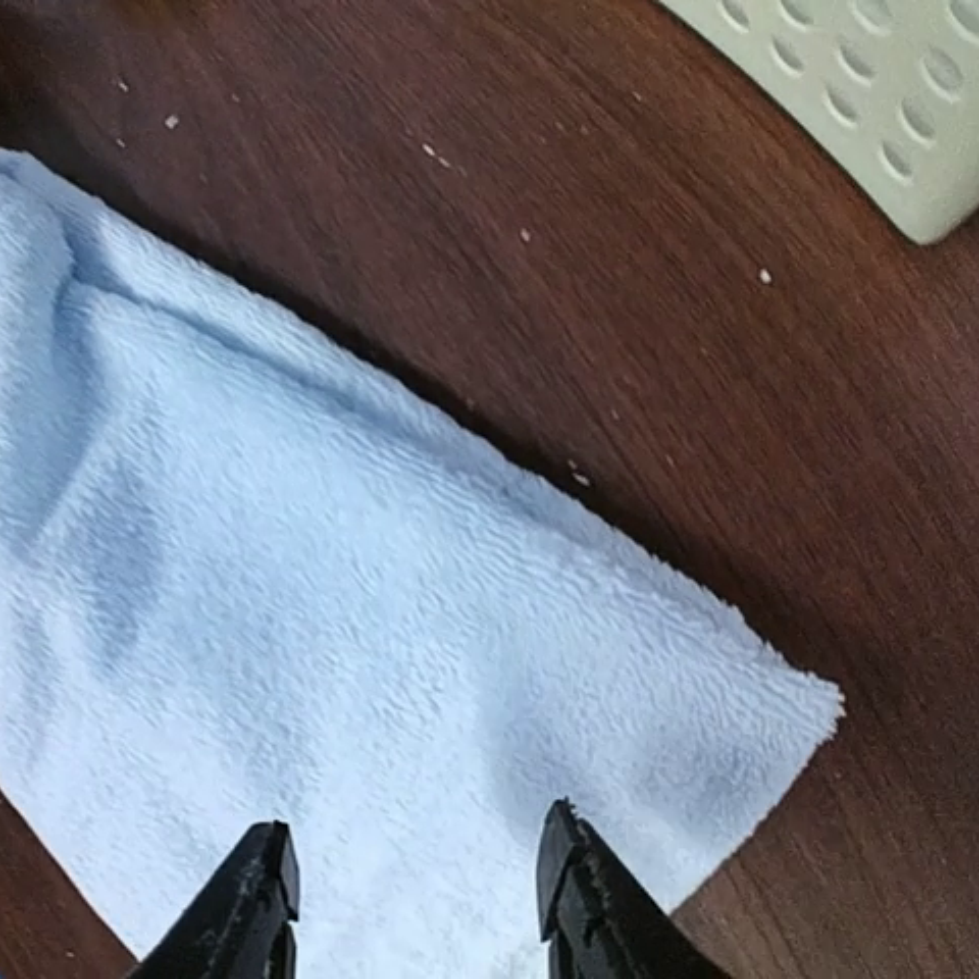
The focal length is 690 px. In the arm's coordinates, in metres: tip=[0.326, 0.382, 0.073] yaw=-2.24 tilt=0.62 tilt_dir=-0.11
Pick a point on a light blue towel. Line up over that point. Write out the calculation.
Light blue towel: pixel (219, 586)
Going straight down, the gripper lands at: (484, 782)
Error right in the image ≈ -0.062 m
Error up in the image ≈ 0.039 m
Image right, in the arm's axes = (cos(yaw), sin(yaw)) = (cos(-2.24), sin(-2.24)) = (-0.620, -0.784)
Image up, in the arm's axes = (-sin(yaw), cos(yaw)) = (0.784, -0.620)
Move = error right × image right + error up × image up = -0.062 × (-0.620, -0.784) + 0.039 × (0.784, -0.620) = (0.069, 0.024) m
Goal = tip + move = (0.326, 0.382) + (0.069, 0.024) = (0.395, 0.406) m
Distance to move = √(0.069² + 0.024²) = 0.073 m
Lined up already (within 0.02 m)? 0.073 ≥ 0.02, so no
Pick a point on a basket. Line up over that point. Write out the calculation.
Basket: pixel (920, 92)
Going straight down, the gripper lands at: (484, 782)
Error right in the image ≈ 0.085 m
Error up in the image ≈ 0.110 m
Image right, in the arm's axes = (cos(yaw), sin(yaw)) = (cos(-2.24), sin(-2.24)) = (-0.620, -0.784)
Image up, in the arm's axes = (-sin(yaw), cos(yaw)) = (0.784, -0.620)
Move = error right × image right + error up × image up = 0.085 × (-0.620, -0.784) + 0.110 × (0.784, -0.620) = (0.034, -0.135) m
Goal = tip + move = (0.326, 0.382) + (0.034, -0.135) = (0.360, 0.247) m
Distance to move = √(0.034² + (-0.135)²) = 0.139 m
Lined up already (within 0.02 m)? 0.139 ≥ 0.02, so no
